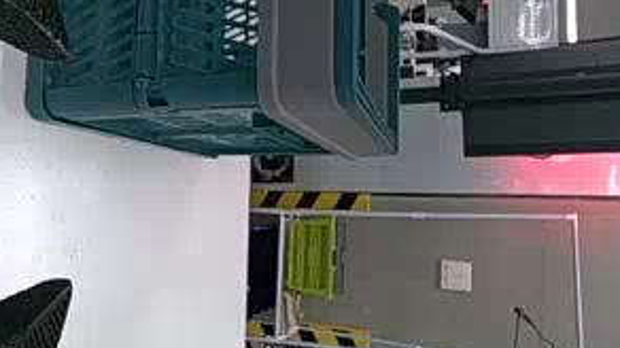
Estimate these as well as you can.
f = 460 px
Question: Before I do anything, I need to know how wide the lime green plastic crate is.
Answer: About 21.0cm, judging by the image.

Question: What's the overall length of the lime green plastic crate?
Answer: Best guess, 30.1cm.

